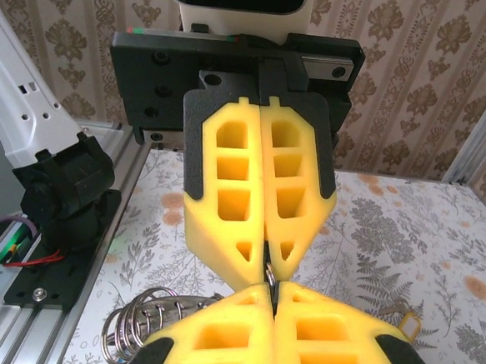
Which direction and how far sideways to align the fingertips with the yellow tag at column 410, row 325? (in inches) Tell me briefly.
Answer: Probably 7.3 in right.
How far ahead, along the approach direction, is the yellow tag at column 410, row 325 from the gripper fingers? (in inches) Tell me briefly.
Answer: About 9.0 in along the axis.
